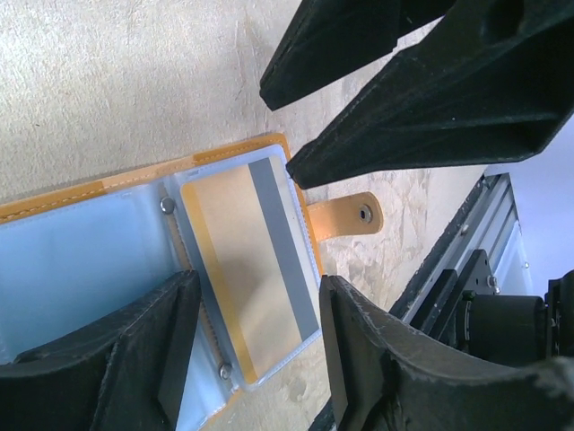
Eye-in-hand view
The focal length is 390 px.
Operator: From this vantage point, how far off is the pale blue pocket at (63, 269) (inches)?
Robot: 4.4 inches
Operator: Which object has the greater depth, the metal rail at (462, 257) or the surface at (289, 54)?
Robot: the metal rail at (462, 257)
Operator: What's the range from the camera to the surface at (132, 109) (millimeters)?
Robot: 145 millimeters
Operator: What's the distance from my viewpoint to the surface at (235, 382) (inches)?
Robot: 6.3 inches
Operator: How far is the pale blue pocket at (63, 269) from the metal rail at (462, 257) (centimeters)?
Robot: 37.9 centimeters
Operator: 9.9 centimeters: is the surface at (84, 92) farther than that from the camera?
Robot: yes
